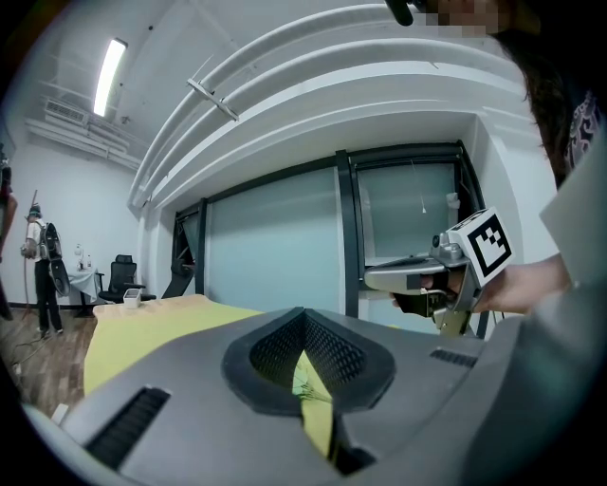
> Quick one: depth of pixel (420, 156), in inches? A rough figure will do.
29 in
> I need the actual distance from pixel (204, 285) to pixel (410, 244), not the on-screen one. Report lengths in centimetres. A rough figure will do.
213 cm
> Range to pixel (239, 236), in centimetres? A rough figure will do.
137 cm
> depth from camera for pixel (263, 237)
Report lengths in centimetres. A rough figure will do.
126 cm
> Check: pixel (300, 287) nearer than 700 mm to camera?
No
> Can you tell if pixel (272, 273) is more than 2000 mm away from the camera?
No
